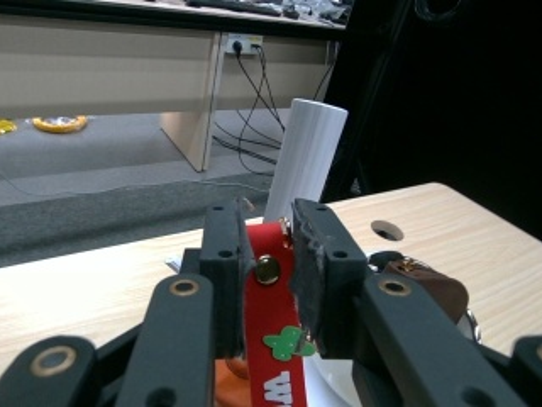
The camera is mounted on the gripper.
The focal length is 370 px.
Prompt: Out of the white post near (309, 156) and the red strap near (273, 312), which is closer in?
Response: The red strap, it seems.

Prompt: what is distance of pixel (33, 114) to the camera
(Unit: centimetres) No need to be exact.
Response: Depth: 122 cm.

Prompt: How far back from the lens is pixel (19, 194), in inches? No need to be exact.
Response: Looks like 55 in.

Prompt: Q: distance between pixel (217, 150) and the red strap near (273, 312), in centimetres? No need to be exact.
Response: It comes to 207 cm.

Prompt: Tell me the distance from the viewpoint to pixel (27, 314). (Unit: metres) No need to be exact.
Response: Estimated at 0.31 m.

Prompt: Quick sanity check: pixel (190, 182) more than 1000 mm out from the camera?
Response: yes

